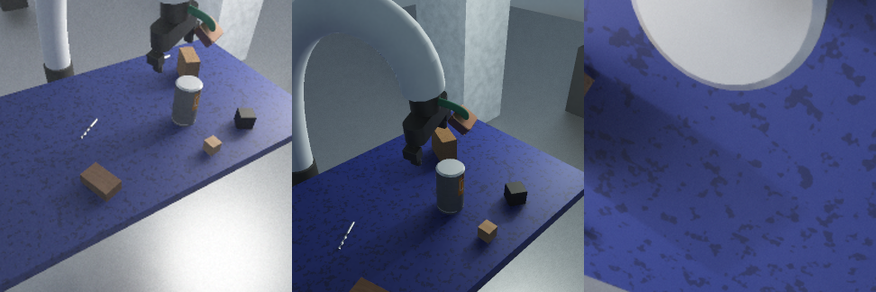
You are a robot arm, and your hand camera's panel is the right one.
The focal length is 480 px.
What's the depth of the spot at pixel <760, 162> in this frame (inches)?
13.3 inches
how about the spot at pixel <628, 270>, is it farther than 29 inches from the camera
no
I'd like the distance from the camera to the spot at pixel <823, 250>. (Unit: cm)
36.3 centimeters
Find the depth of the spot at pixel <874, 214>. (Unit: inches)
13.1 inches
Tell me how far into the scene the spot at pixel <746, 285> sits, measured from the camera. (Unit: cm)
40.8 centimeters
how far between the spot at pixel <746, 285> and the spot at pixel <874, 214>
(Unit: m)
0.137 meters
